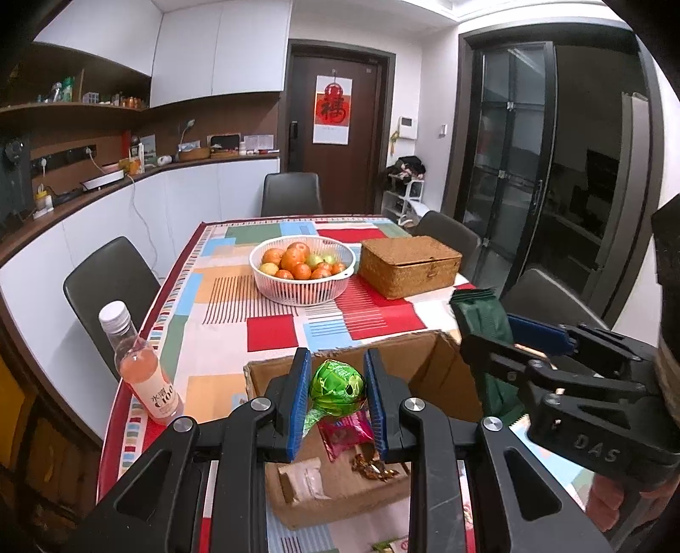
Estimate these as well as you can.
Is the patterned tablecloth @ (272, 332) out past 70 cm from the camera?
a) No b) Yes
a) No
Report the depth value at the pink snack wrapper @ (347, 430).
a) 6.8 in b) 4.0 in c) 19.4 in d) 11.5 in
d) 11.5 in
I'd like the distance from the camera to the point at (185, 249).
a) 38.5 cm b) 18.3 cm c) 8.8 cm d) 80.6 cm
d) 80.6 cm
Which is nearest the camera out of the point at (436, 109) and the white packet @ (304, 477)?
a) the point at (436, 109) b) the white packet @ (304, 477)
b) the white packet @ (304, 477)
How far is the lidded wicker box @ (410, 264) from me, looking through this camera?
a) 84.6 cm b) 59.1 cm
b) 59.1 cm
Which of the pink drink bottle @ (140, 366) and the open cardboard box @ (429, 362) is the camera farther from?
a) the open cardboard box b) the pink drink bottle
a) the open cardboard box
